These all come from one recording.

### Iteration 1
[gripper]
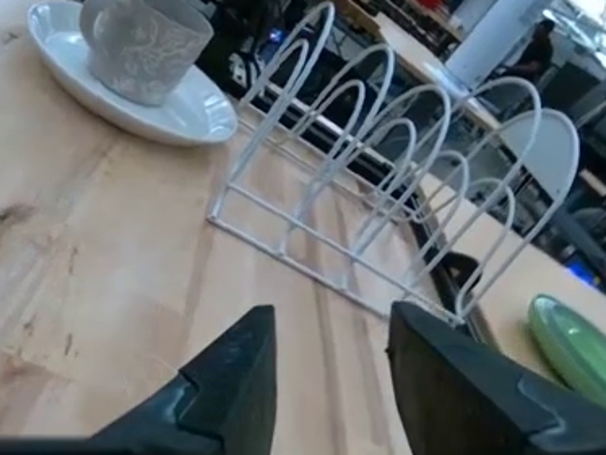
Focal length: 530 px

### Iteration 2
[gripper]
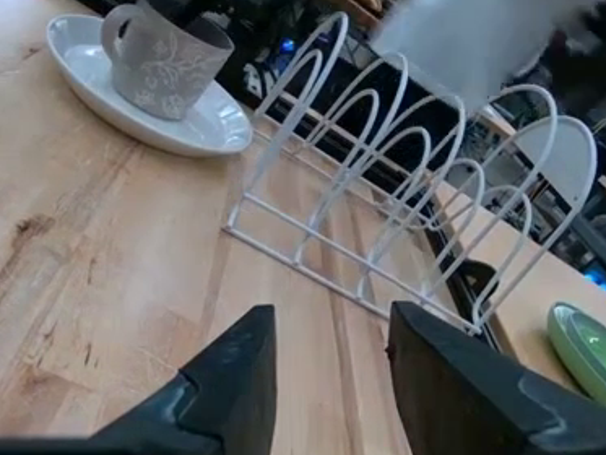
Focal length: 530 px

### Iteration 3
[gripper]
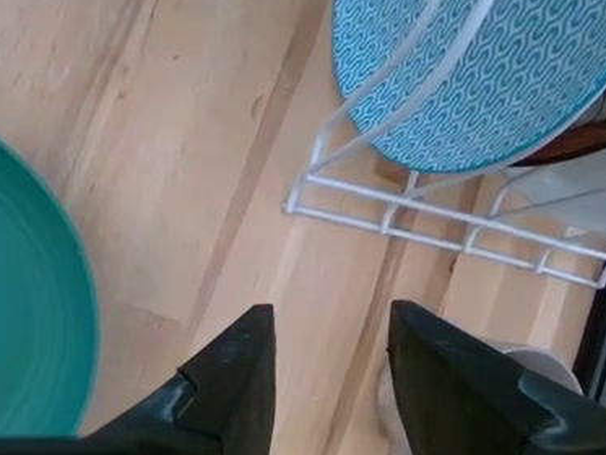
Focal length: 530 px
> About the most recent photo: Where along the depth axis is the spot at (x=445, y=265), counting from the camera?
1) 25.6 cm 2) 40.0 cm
2) 40.0 cm
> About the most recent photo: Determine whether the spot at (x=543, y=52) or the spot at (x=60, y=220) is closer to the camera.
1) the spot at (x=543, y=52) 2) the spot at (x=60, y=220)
1) the spot at (x=543, y=52)
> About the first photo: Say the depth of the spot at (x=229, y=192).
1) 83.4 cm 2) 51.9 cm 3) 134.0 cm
2) 51.9 cm
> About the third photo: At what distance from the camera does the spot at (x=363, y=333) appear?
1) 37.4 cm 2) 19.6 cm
1) 37.4 cm
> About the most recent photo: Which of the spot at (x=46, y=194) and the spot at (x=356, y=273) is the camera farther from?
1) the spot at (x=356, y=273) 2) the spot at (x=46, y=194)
1) the spot at (x=356, y=273)
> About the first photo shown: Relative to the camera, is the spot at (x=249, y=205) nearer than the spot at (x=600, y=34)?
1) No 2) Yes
2) Yes
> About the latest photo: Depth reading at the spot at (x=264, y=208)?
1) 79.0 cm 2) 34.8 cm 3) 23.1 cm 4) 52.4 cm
2) 34.8 cm
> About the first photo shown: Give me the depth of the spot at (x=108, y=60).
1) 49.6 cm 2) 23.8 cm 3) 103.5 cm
1) 49.6 cm
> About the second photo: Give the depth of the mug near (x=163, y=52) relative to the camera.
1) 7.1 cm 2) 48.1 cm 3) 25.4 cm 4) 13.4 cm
2) 48.1 cm
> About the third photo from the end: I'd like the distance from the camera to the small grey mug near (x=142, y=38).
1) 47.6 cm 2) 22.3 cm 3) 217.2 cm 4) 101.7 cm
1) 47.6 cm
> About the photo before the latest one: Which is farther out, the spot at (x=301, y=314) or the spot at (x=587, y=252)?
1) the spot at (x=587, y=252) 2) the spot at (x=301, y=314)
1) the spot at (x=587, y=252)
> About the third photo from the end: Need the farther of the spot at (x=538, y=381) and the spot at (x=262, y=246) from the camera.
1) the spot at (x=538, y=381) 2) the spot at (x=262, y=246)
2) the spot at (x=262, y=246)
